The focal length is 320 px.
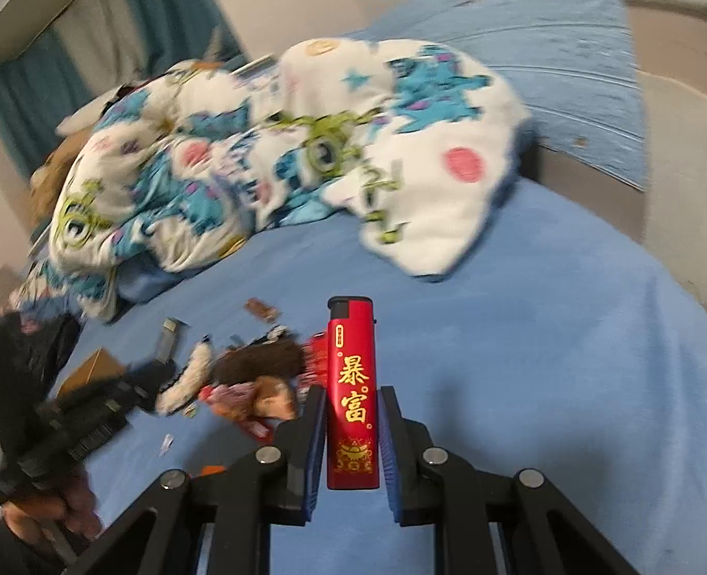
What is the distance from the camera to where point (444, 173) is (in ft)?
1.13

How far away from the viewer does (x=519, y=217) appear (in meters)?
0.35

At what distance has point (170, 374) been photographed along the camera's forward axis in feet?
0.69

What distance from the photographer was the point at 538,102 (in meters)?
0.43

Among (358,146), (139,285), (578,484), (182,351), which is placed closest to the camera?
(578,484)

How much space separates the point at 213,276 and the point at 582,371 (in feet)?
2.15

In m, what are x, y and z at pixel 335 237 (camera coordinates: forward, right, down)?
(0.500, -0.028, -0.079)

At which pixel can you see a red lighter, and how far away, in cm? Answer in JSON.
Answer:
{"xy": [350, 393], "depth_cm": 11.4}

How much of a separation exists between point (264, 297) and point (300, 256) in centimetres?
9.3

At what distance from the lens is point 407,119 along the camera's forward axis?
43.8 cm

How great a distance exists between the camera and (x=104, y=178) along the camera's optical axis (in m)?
0.53

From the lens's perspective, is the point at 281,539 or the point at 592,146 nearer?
the point at 281,539

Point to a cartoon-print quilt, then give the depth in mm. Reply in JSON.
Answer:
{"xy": [263, 159], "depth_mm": 651}

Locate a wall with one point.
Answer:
(691, 159)

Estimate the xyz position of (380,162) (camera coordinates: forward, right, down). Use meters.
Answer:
(0.415, 0.037, -0.173)

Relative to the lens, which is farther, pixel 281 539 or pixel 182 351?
pixel 182 351

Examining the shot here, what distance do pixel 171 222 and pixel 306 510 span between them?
2.371ft

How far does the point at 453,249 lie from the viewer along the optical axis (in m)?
0.32

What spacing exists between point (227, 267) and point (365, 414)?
1.953 ft

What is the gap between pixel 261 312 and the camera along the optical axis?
0.42 metres
